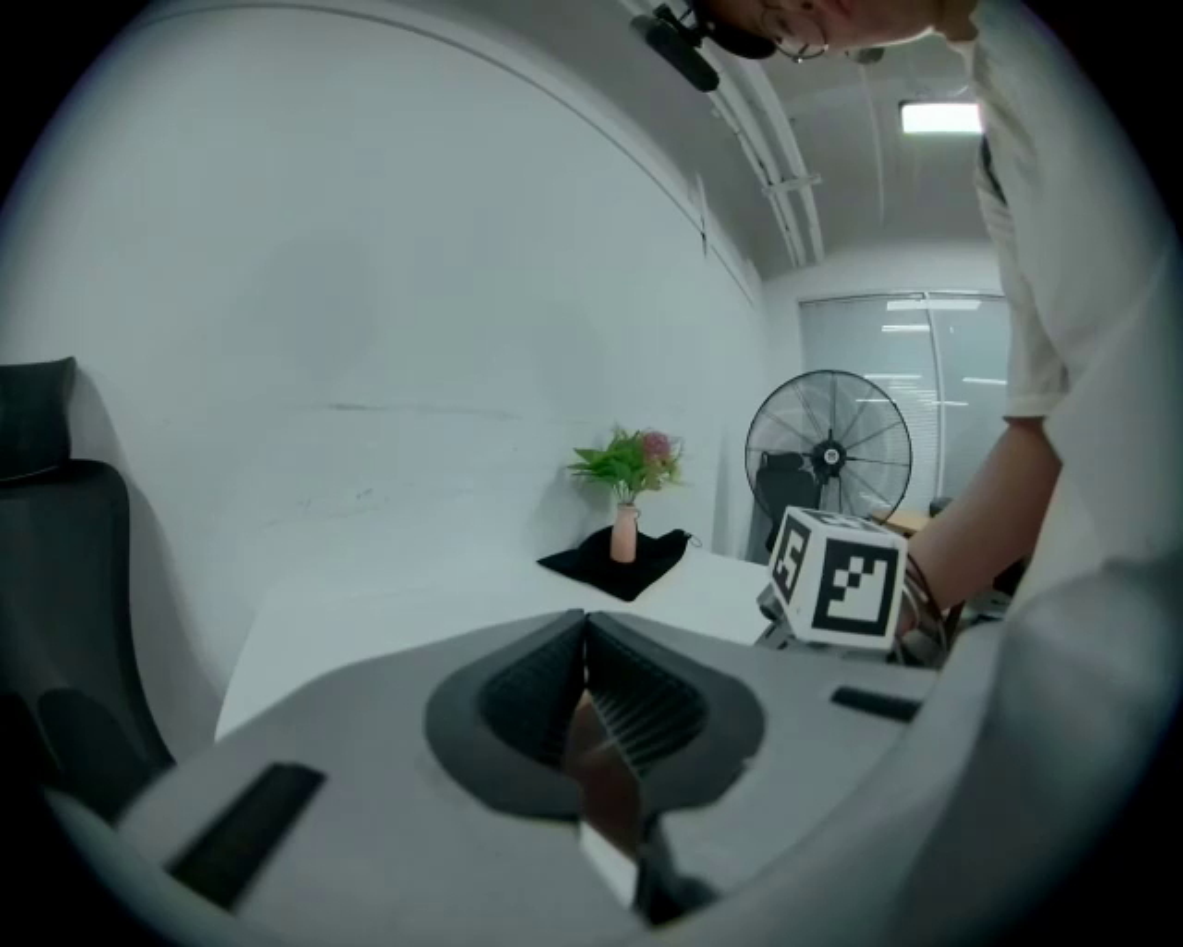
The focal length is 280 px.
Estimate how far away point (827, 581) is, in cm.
12.0
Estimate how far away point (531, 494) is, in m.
0.575
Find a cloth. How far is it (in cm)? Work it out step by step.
Pixel: (588, 563)
Edge pixels: (542, 560), (673, 567)
Size in the image = √((673 - 542)² + (567 - 560)²) = 131 px
Real size ≈ 29.0 cm
Depth = focal length · real size / size in the image = 280 · 29.0 / 131 = 62.0 cm
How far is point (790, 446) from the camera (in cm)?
119.3
